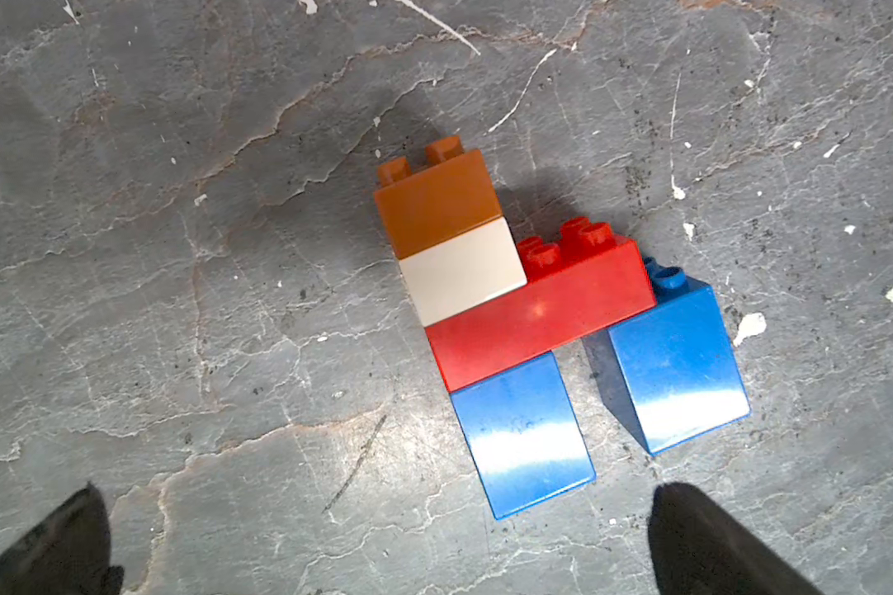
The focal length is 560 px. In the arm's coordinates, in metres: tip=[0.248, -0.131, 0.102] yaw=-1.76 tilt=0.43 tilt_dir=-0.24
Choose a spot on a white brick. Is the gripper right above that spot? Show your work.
White brick: pixel (460, 271)
Where the gripper would land: (381, 368)
Error right in the picture ≈ 0.021 m
Error up in the picture ≈ 0.035 m
Picture right, in the arm's axes = (cos(yaw), sin(yaw)) = (cos(-1.76), sin(-1.76)) = (-0.188, -0.982)
Picture up, in the arm's axes = (-sin(yaw), cos(yaw)) = (0.982, -0.188)
Move = error right × picture right + error up × picture up = 0.021 × (-0.188, -0.982) + 0.035 × (0.982, -0.188) = (0.030, -0.027) m
Goal = tip + move = (0.248, -0.131) + (0.030, -0.027) = (0.278, -0.158) m
Length of the move = √(0.030² + (-0.027)²) = 0.040 m
Lined up (within 0.02 m)? 0.040 ≥ 0.02, so no
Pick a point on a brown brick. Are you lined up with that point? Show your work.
Brown brick: pixel (435, 200)
Where the gripper would land: (381, 368)
Error right in the picture ≈ 0.014 m
Error up in the picture ≈ 0.053 m
Picture right, in the arm's axes = (cos(yaw), sin(yaw)) = (cos(-1.76), sin(-1.76)) = (-0.188, -0.982)
Picture up, in the arm's axes = (-sin(yaw), cos(yaw)) = (0.982, -0.188)
Move = error right × picture right + error up × picture up = 0.014 × (-0.188, -0.982) + 0.053 × (0.982, -0.188) = (0.049, -0.024) m
Goal = tip + move = (0.248, -0.131) + (0.049, -0.024) = (0.297, -0.155) m
Length of the move = √(0.049² + (-0.024)²) = 0.055 m
Lined up (within 0.02 m)? 0.055 ≥ 0.02, so no
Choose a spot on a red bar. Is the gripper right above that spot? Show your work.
Red bar: pixel (538, 316)
Where the gripper would land: (381, 368)
Error right in the picture ≈ 0.044 m
Error up in the picture ≈ 0.023 m
Picture right, in the arm's axes = (cos(yaw), sin(yaw)) = (cos(-1.76), sin(-1.76)) = (-0.188, -0.982)
Picture up, in the arm's axes = (-sin(yaw), cos(yaw)) = (0.982, -0.188)
Move = error right × picture right + error up × picture up = 0.044 × (-0.188, -0.982) + 0.023 × (0.982, -0.188) = (0.014, -0.048) m
Goal = tip + move = (0.248, -0.131) + (0.014, -0.048) = (0.262, -0.179) m
Length of the move = √(0.014² + (-0.048)²) = 0.050 m
Lined up (within 0.02 m)? 0.050 ≥ 0.02, so no
